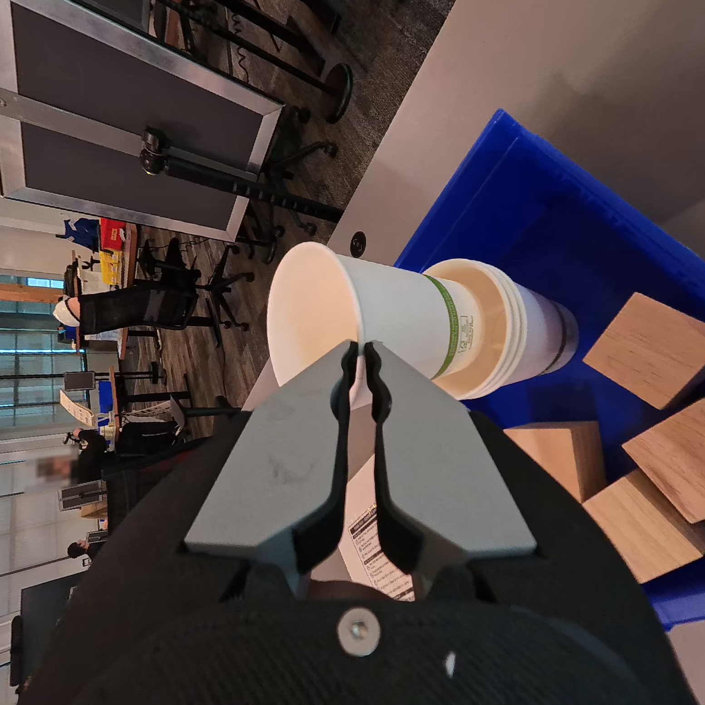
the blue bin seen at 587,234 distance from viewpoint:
28.3cm
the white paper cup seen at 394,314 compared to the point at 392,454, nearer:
the point at 392,454
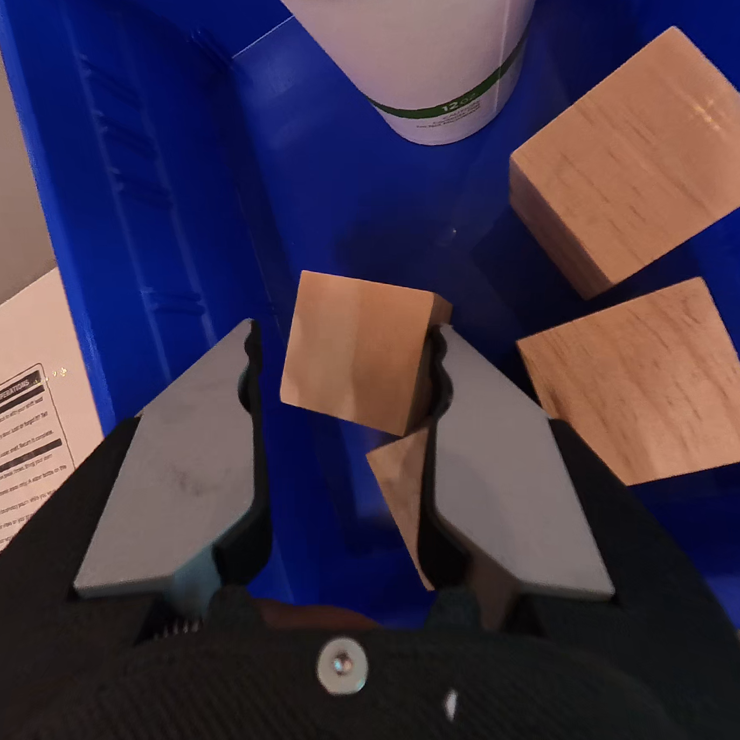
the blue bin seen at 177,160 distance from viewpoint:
18.6cm
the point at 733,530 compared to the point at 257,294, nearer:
the point at 733,530
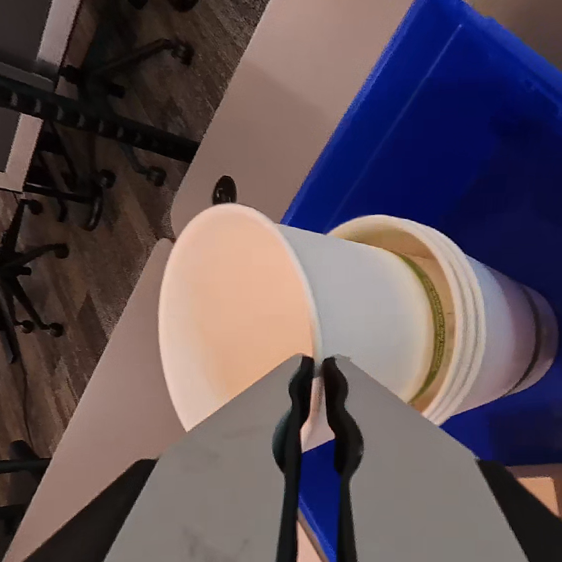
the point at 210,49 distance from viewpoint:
190.4cm
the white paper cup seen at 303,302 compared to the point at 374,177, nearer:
the white paper cup seen at 303,302
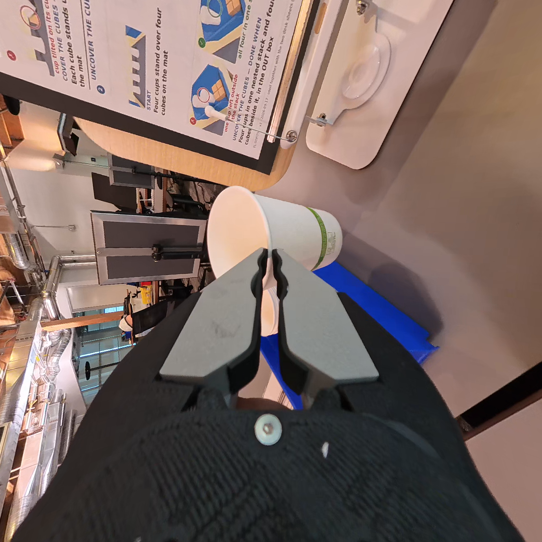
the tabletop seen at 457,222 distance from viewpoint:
25.4cm
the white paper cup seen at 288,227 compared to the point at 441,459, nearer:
the point at 441,459
